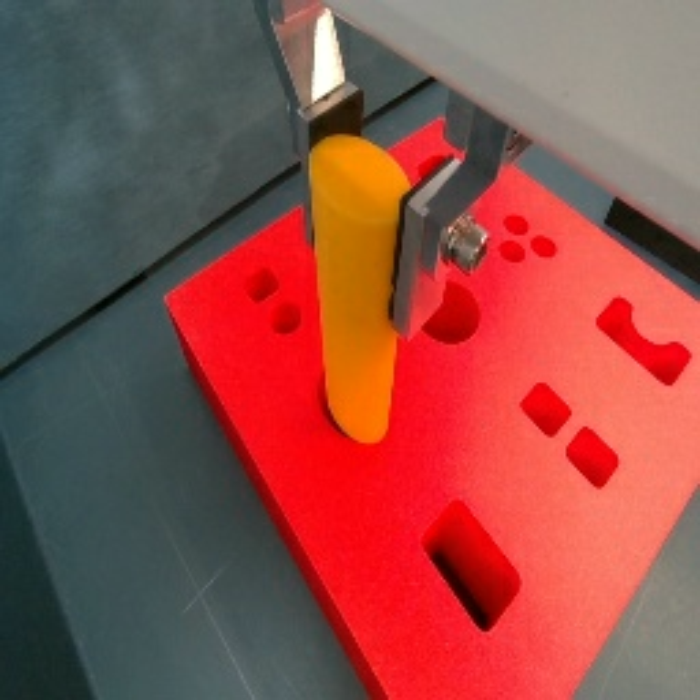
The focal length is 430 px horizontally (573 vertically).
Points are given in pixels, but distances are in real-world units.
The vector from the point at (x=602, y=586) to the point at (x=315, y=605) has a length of 126 mm.
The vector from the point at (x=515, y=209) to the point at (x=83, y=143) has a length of 294 mm.
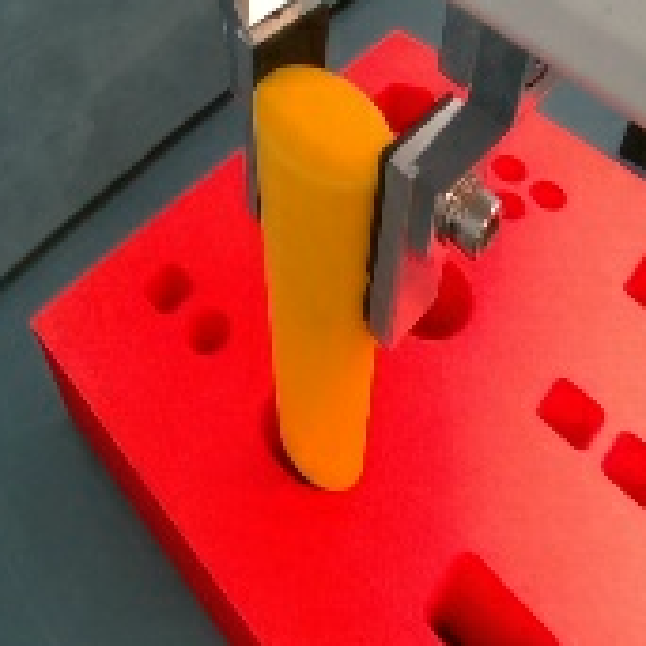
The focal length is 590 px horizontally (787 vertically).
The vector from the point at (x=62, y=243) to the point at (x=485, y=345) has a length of 230 mm.
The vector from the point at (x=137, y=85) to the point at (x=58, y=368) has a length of 172 mm.
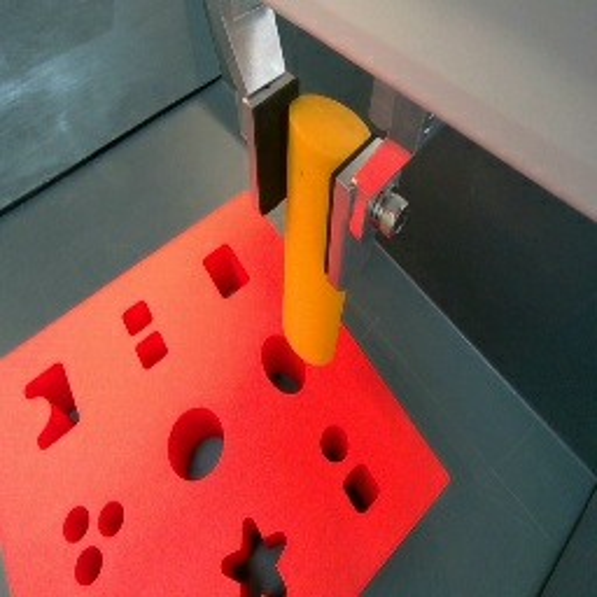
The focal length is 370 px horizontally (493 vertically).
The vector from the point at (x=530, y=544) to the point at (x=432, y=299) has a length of 155 mm.
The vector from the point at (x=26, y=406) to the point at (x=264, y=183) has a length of 210 mm.
